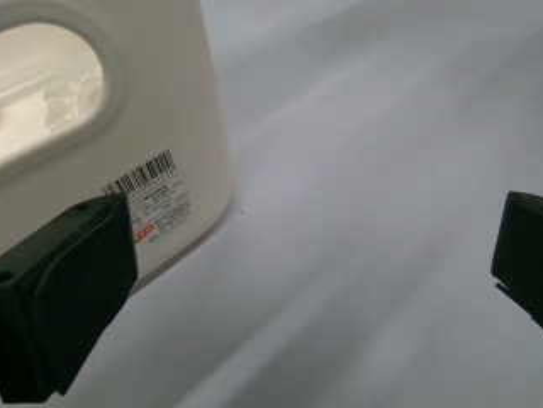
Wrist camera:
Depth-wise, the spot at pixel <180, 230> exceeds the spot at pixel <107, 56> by 6cm.
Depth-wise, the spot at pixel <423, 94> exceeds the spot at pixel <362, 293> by 8cm.
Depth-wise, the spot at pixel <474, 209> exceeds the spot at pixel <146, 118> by 6cm.
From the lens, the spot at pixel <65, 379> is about 7cm away.
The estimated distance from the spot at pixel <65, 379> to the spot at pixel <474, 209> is 17cm.
